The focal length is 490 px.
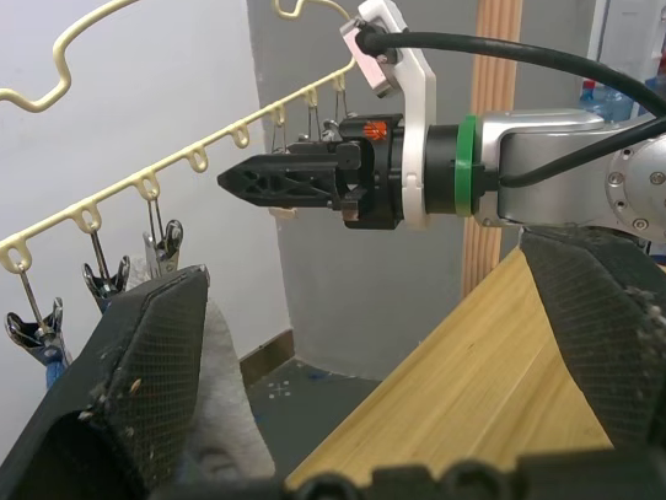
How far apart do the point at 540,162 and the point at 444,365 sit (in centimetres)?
28.1

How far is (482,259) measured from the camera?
0.58 metres

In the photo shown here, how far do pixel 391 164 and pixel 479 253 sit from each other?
14.73 inches

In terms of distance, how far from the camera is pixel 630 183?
0.20 metres

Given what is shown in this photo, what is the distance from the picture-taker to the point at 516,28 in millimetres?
463

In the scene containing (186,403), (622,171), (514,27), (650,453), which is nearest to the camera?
(650,453)

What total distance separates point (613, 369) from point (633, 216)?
0.520ft

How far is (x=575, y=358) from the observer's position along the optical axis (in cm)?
8.7

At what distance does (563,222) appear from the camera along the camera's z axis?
0.712 feet

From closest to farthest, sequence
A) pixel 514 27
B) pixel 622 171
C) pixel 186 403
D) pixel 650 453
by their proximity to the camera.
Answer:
pixel 650 453 → pixel 186 403 → pixel 622 171 → pixel 514 27

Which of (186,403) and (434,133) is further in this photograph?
(434,133)

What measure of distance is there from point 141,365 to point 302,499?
3.1 centimetres

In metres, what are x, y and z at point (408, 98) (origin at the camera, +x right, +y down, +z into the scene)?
(0.036, -0.071, 0.228)

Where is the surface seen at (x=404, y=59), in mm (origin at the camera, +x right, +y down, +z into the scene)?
(33, -88, 223)

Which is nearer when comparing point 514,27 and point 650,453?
point 650,453

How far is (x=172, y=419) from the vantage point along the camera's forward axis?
0.08m

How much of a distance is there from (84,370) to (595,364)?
7.8 centimetres

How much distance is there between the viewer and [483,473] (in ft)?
0.18

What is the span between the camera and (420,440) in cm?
38.0

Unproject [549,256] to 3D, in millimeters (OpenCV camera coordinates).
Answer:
(42, 1, 95)

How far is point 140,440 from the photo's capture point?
69 millimetres

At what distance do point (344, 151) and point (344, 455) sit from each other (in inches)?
9.51
